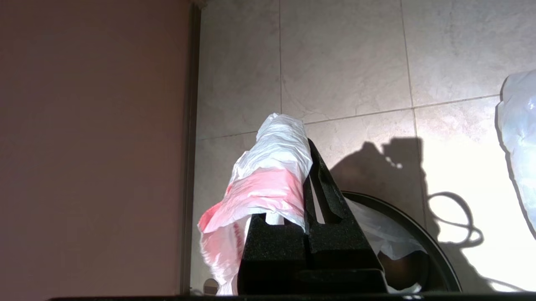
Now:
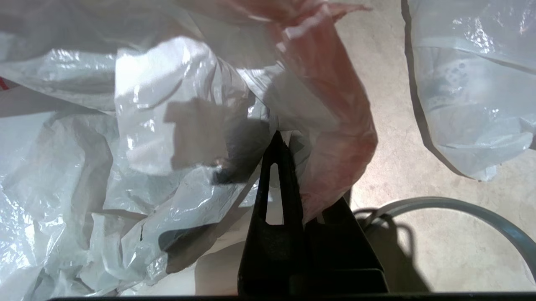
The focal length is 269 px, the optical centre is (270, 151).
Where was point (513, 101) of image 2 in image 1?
out of view
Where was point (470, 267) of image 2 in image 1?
out of view
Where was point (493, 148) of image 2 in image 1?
out of view
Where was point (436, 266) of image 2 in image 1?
out of view
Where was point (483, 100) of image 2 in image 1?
out of view
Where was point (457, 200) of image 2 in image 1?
out of view
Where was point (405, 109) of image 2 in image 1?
[518, 234]
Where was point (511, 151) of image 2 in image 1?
out of view
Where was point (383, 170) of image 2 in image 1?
[507, 285]
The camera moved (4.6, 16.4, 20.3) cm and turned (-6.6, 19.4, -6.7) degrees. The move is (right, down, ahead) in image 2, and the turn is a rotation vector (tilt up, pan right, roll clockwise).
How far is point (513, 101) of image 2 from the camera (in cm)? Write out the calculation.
In image 1: out of view, so can't triangulate
Depth ~ 26.1 cm
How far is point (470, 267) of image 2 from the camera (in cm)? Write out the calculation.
In image 1: out of view, so can't triangulate
Depth ~ 31.0 cm
